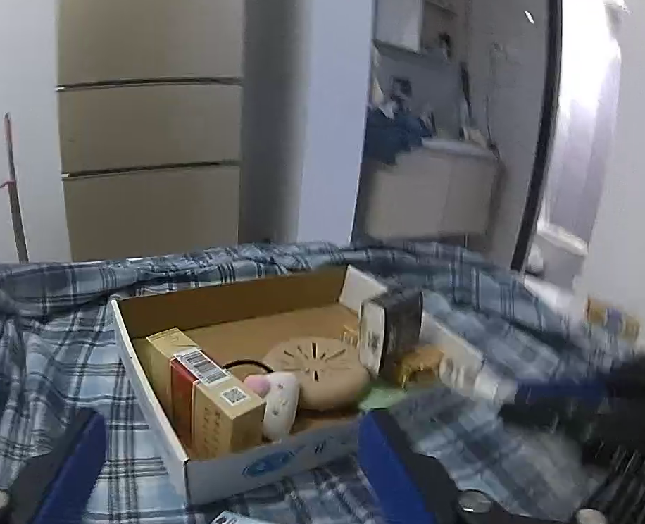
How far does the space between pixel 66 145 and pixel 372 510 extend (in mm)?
1130

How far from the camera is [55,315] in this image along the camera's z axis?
0.350 metres

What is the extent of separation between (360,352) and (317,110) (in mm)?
1229

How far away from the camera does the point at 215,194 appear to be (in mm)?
1252

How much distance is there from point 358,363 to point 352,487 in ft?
0.321

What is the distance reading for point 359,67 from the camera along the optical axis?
1409 mm

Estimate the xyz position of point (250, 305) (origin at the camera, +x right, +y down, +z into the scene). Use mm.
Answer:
(-66, 39, 390)

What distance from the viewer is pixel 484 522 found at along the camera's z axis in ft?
0.229

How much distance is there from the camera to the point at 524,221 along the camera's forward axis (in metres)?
2.061

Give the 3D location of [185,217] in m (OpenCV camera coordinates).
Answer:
(-0.399, -0.134, 1.230)

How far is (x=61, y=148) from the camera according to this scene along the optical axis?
97.2 centimetres

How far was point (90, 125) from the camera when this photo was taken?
991 mm

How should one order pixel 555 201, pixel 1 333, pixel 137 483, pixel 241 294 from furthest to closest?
1. pixel 555 201
2. pixel 241 294
3. pixel 1 333
4. pixel 137 483

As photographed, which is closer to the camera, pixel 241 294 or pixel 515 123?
pixel 241 294

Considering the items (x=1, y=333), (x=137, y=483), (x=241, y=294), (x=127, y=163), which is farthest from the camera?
(x=127, y=163)

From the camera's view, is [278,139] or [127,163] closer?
[127,163]

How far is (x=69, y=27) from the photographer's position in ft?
2.819

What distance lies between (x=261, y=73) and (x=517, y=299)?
1.465m

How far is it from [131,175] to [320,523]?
111.1 centimetres

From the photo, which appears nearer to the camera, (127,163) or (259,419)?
(259,419)

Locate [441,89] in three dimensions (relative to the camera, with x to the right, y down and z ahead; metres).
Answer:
(0.664, -0.908, 2.123)

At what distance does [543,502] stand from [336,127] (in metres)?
1.372

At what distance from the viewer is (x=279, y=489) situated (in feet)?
0.727
